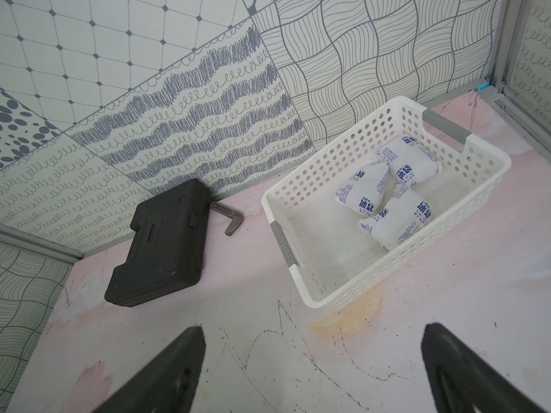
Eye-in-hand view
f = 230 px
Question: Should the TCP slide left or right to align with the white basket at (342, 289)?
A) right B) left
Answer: A

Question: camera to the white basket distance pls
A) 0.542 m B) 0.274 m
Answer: B

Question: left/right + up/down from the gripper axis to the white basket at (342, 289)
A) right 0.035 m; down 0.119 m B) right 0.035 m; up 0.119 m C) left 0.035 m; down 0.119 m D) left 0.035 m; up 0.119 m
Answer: A

